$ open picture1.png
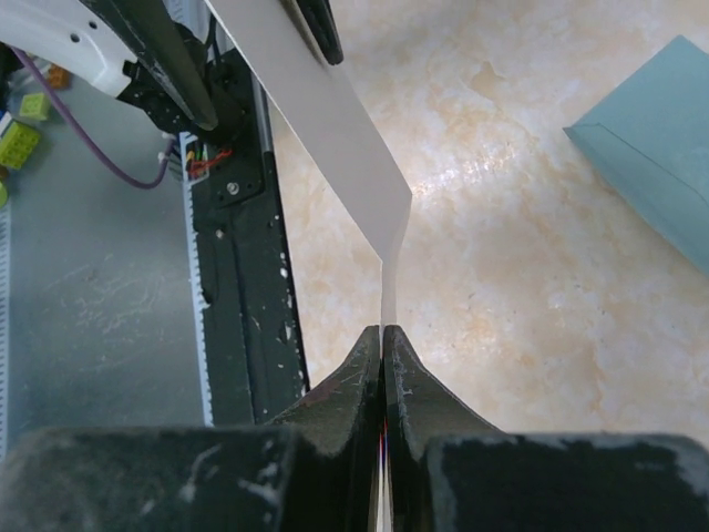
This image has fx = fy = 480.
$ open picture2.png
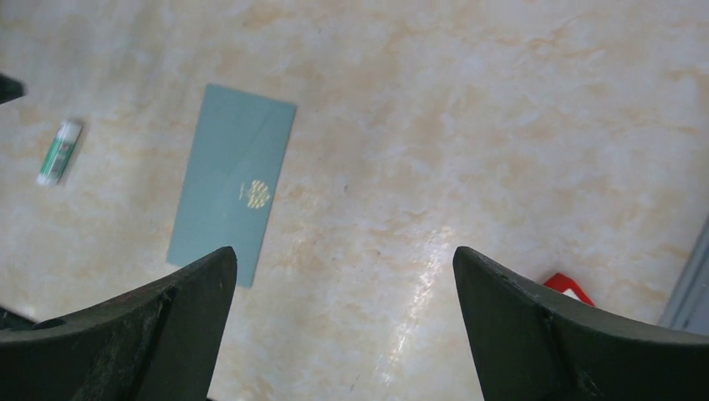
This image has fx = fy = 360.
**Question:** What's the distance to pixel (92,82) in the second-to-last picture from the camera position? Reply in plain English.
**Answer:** Depth: 43.8 centimetres.

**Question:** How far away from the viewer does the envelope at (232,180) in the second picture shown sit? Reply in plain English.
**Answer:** 42.5 centimetres.

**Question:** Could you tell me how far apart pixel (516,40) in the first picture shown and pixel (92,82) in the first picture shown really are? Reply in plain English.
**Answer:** I'd say 38.4 centimetres.

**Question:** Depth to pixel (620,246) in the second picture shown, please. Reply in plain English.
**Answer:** Depth: 39.4 centimetres.

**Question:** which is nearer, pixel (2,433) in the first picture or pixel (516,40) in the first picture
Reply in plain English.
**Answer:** pixel (516,40) in the first picture

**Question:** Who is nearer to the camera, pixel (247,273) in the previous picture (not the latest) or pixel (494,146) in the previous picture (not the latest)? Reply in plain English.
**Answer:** Pixel (494,146) in the previous picture (not the latest), I think.

